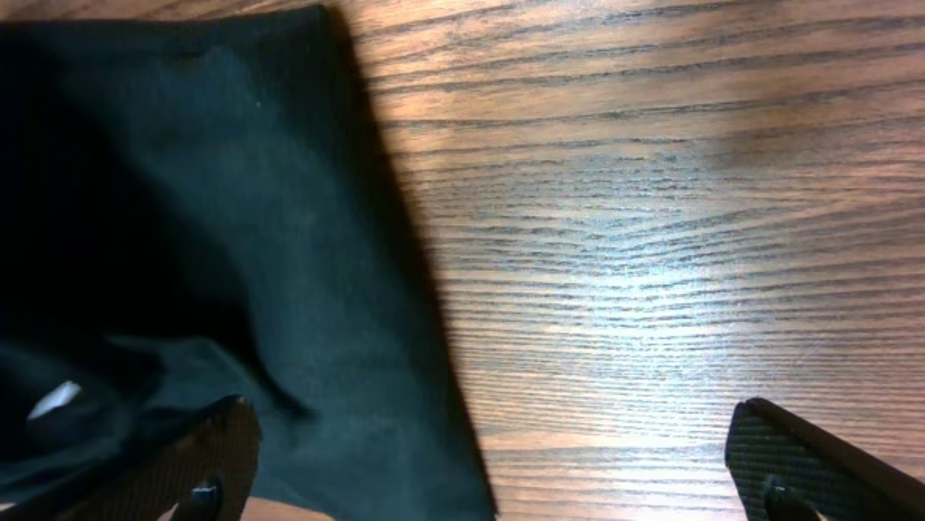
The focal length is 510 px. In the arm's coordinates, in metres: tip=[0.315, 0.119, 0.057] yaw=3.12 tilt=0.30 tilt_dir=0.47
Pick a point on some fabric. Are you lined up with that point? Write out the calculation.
Fabric: pixel (212, 266)
Where the gripper would land: (552, 241)
Offset right in the image ~ -0.110 m
Offset up in the image ~ -0.017 m
Image right, in the arm's axes = (cos(yaw), sin(yaw)) = (cos(3.12), sin(3.12)) = (-1.000, 0.022)
Image up, in the arm's axes = (-sin(yaw), cos(yaw)) = (-0.022, -1.000)
Move = offset right * image right + offset up * image up = -0.110 * (-1.000, 0.022) + (-0.017) * (-0.022, -1.000) = (0.110, 0.015) m
New position = tip + move = (0.315, 0.119) + (0.110, 0.015) = (0.425, 0.134) m
Length of the move = sqrt(0.110**2 + 0.015**2) = 0.111 m
Lined up (within 0.02 m)? 0.111 >= 0.02, so no
